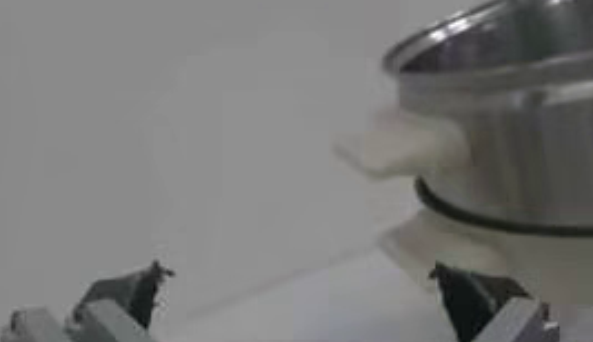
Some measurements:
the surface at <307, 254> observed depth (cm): 74.7
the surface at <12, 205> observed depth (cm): 68.8
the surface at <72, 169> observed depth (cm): 69.0
